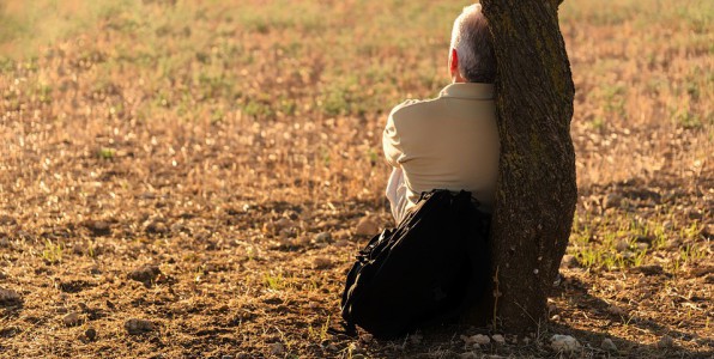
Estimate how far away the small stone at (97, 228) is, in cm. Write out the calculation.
Edge pixels: (86, 227), (110, 227)
Actual size ≈ 15.4 cm
Size in pixels = 110 - 86 = 24 px
Focal length ≈ 2040 px
Depth = focal length × actual size / size in pixels = 2040 × 15.4 / 24 = 1309.0 cm
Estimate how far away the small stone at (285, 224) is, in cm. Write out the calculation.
Edge pixels: (275, 226), (293, 221)
Actual size ≈ 12.6 cm
Size in pixels = √((293 - 275)² + (226 - 221)²) = 19 px
Depth = focal length × actual size / size in pixels = 2040 × 12.6 / 19 = 1352.8 cm
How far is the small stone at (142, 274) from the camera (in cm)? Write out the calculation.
Edge pixels: (129, 278), (158, 267)
Actual size ≈ 16.5 cm
Size in pixels = √((158 - 129)² + (278 - 267)²) = 31 px
Depth = focal length × actual size / size in pixels = 2040 × 16.5 / 31 = 1085.8 cm
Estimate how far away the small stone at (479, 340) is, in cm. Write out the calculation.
Edge pixels: (468, 337), (490, 340)
Actual size ≈ 9.6 cm
Size in pixels = √((490 - 468)² + (340 - 337)²) = 22 px
Depth = focal length × actual size / size in pixels = 2040 × 9.6 / 22 = 890.2 cm
